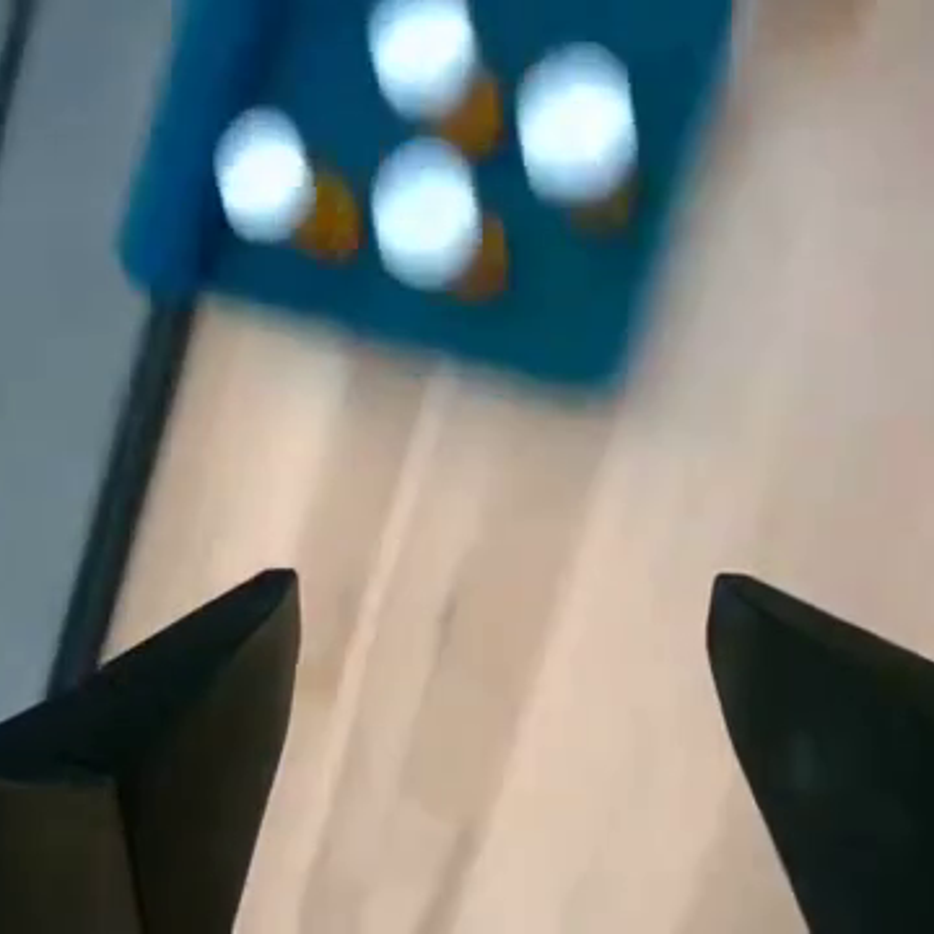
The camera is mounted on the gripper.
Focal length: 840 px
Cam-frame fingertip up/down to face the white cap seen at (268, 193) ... Up.
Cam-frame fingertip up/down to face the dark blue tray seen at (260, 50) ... Up.
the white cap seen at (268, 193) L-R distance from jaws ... 8.2 cm to the left.
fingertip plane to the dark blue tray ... 39.5 cm.
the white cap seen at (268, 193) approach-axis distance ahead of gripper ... 29.7 cm.
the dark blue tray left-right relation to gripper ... Left.
